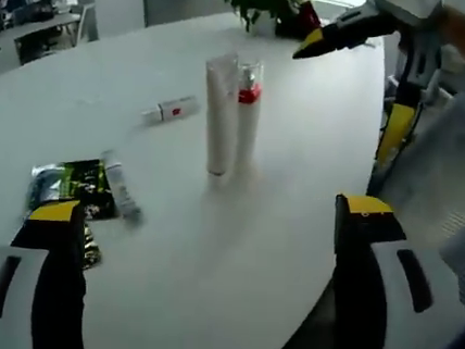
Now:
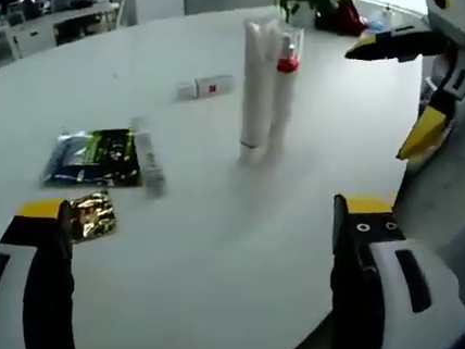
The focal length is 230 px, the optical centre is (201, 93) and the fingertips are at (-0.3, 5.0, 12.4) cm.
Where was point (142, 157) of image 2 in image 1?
[116, 190]
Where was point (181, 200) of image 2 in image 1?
[159, 230]
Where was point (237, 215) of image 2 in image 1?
[212, 240]
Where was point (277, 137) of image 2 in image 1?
[243, 163]
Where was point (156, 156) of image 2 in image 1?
[129, 188]
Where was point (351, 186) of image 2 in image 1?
[320, 201]
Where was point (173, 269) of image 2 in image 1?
[161, 293]
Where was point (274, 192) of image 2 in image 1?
[245, 215]
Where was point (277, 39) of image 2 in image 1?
[238, 72]
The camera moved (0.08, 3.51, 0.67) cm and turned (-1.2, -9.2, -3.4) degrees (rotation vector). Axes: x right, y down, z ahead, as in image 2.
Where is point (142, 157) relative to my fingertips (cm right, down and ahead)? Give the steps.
Same point in image 1: (116, 190)
Lens distortion: too large to triangulate
Estimated depth ≈ 27.2 cm
Right of the camera ≈ -7.3 cm
Down from the camera ≈ 7.9 cm
From the fingertips = (right, down, depth) − fingertips = (-7.3, 7.9, 27.2) − (-0.3, 5.0, 12.4) = (-7.0, 2.9, 14.8) cm
Would closing now pinch that exact spot? no
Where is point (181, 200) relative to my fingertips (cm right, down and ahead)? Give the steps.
Same point in image 1: (159, 230)
Lens distortion: too large to triangulate
Estimated depth ≈ 24.4 cm
Right of the camera ≈ -2.3 cm
Down from the camera ≈ 12.3 cm
From the fingertips = (right, down, depth) − fingertips = (-2.3, 12.3, 24.4) − (-0.3, 5.0, 12.4) = (-2.0, 7.3, 12.0) cm
Would closing now pinch that exact spot? no
